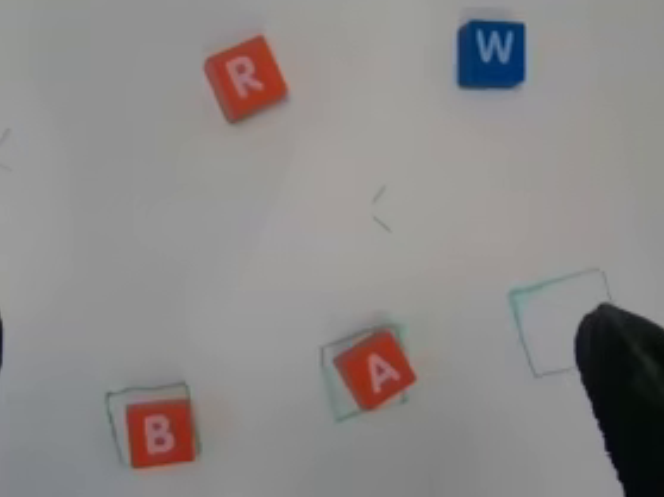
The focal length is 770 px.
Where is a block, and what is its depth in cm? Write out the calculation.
Location: (246, 79)
Edges: (214, 93), (277, 64)
Apparent size = √((277 - 214)² + (93 - 64)²) = 69 px
Physical size ≈ 3.3 cm
Depth = focal length · physical size / apparent size = 770 · 3.3 / 69 = 36.8 cm
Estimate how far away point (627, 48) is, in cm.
41.2
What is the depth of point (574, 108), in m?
0.408
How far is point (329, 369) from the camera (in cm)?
39.3
